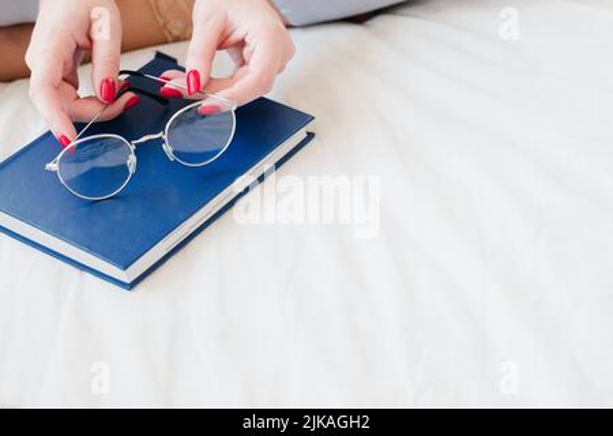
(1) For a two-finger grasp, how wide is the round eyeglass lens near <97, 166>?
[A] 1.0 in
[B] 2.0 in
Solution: B
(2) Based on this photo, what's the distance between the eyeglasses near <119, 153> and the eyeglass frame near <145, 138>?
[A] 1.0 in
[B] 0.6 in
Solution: A
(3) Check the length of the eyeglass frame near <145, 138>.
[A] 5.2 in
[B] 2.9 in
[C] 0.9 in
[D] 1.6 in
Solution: A
